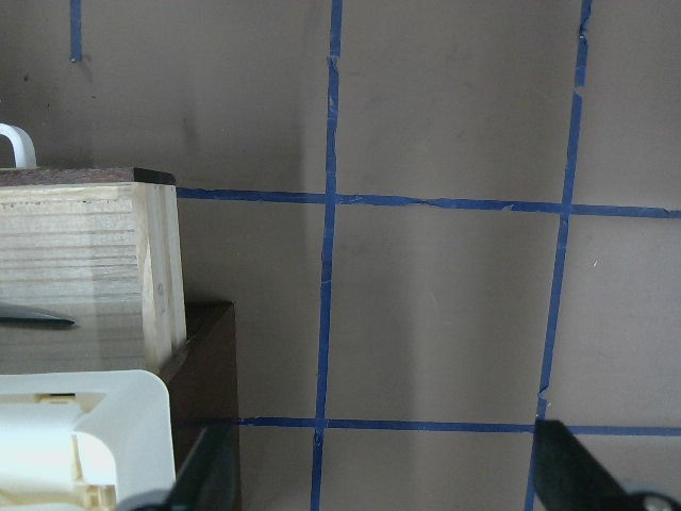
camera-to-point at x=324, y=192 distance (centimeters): 49.1
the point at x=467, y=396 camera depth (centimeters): 53.0
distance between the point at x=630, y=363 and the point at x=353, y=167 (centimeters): 36.2
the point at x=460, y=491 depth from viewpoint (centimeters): 54.8
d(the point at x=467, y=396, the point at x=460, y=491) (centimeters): 11.2
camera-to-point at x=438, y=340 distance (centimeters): 51.9
